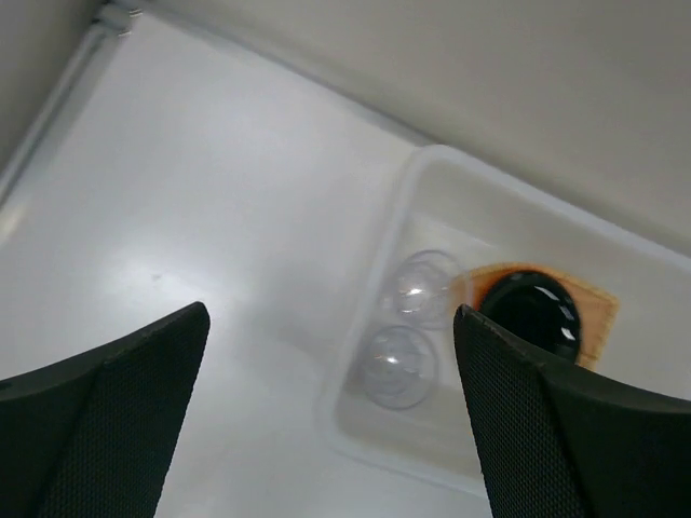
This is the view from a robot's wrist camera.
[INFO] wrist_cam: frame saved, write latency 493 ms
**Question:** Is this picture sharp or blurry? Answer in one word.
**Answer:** Blurry

**Question:** What's the depth of the spot at (445, 469) in this frame in meters? Answer in a sentence.
**Answer:** The estimated depth of the spot at (445, 469) from the camera is 0.392 meters.

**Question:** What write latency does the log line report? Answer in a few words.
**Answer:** 493 ms

**Question:** Measure how far the spot located at (531, 316) and the spot at (15, 152) are from each other. (Unit: meters) Reply in plain English.
**Answer:** Straight-line distance, the spot located at (531, 316) to the spot at (15, 152): 0.628 meters.

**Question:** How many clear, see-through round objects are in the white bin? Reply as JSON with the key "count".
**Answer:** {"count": 2}

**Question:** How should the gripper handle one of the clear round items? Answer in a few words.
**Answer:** Grip it gently by the rim.

**Question:** In terms of distance to the camera, which is greater: the spot located at (531, 316) or the spot at (350, 22)? Answer in a sentence.
**Answer:** Given the spot located at (531, 316) and the spot at (350, 22), the farther one from the lens is the spot located at (531, 316).

**Question:** The spot at (502, 273) is how far from the camera in meters? Answer in a sentence.
**Answer:** From where the picture was taken, the spot at (502, 273) is about 0.523 meters away.

